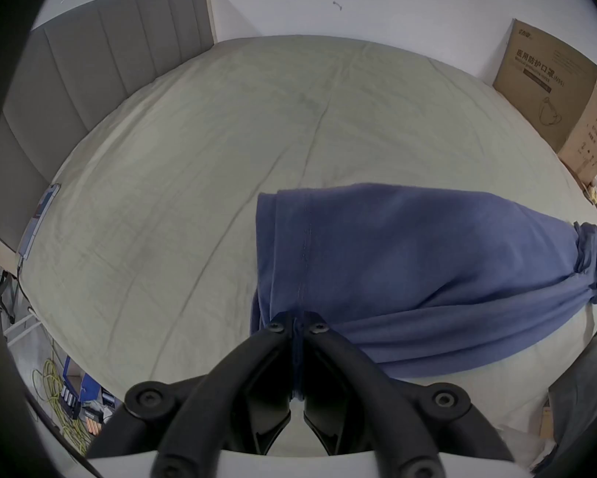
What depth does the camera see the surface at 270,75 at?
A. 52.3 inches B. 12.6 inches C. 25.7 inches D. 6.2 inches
B.
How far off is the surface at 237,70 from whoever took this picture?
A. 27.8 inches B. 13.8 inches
B.
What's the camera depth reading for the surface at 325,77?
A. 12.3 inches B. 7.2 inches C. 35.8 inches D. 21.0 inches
A.
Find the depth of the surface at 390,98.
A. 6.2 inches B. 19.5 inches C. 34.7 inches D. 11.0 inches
D.
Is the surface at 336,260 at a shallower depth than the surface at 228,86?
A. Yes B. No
A.
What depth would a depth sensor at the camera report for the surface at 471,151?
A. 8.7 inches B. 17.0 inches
A.
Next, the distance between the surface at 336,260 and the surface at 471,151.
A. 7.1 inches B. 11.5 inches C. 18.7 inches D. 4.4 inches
B.
